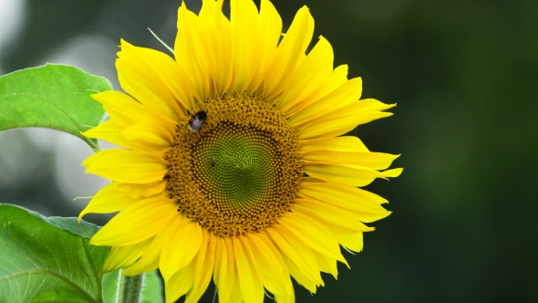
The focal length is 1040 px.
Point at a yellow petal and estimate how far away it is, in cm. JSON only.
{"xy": [191, 53], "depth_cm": 71.1}
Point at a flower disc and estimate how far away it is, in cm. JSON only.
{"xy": [235, 166], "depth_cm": 78.6}
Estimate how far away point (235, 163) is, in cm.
79.0
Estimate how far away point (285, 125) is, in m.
0.801
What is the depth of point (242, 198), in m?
0.797
